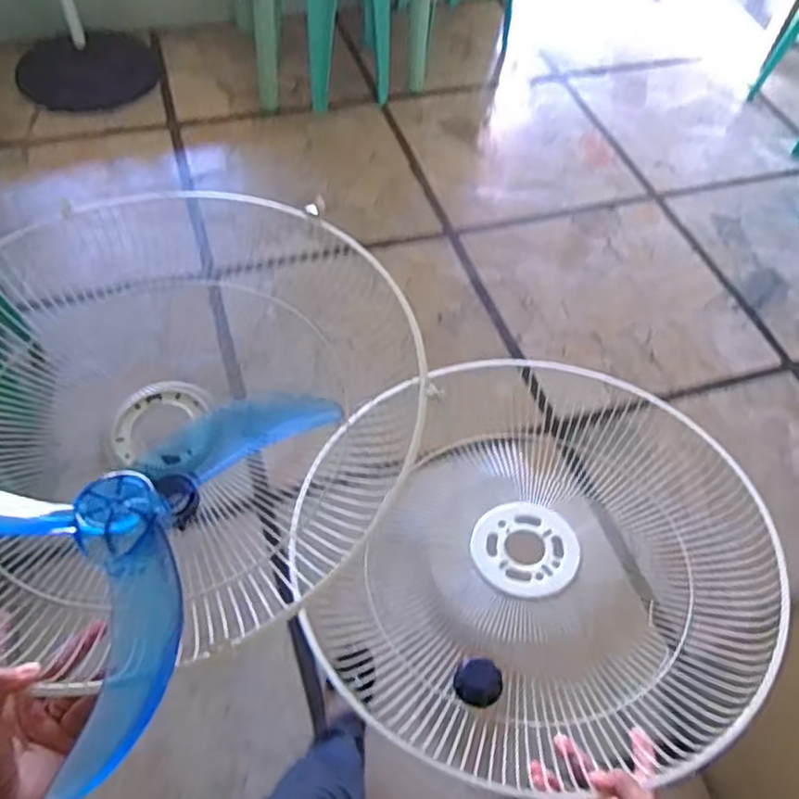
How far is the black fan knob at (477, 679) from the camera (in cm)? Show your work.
Opposite edges: (478, 657), (478, 708)
True size: about 5.0 cm
Size in the image = 708 - 657 = 51 px
Focal length: about 690 px
Depth = focal length * true size / size in the image = 690 * 5.0 / 51 = 67.6 cm
